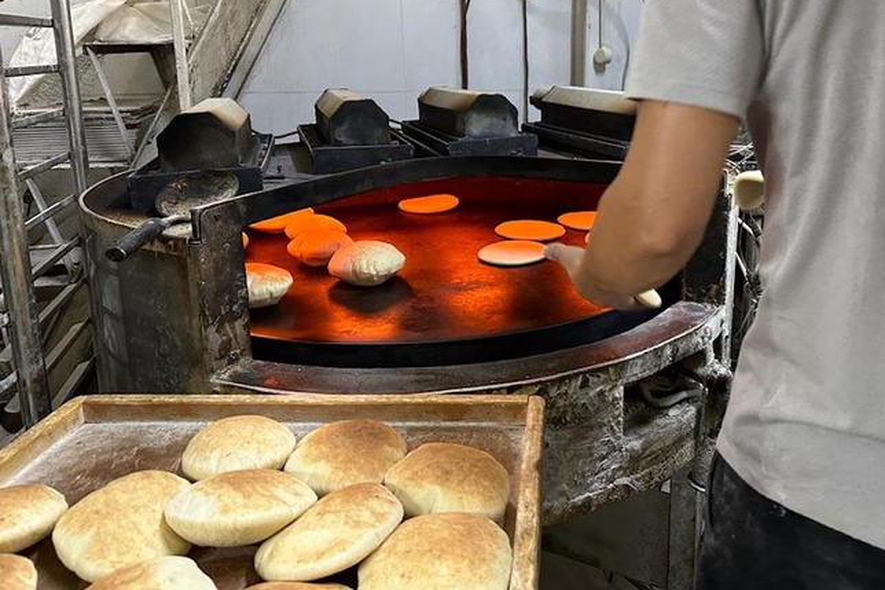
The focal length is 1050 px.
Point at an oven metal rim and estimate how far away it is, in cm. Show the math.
Position in the image: (496, 376)
Opposite edges: (216, 384), (719, 330)
Span in pixels = √((719 − 216)² + (384 − 330)²) = 506 px
Physical span ≈ 90.3 cm
Distance = focal length × physical span / span in pixels = 1050 × 90.3 / 506 = 187.4 cm
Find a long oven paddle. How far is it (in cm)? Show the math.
Position in the image: (176, 208)
Opposite edges: (106, 256), (230, 172)
Span in pixels = √((230 − 106)² + (256 − 172)²) = 150 px
Physical span ≈ 31.6 cm
Distance = focal length × physical span / span in pixels = 1050 × 31.6 / 150 = 221.2 cm
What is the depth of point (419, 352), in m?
1.89
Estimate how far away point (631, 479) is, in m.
2.00
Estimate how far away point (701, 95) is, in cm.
120.0
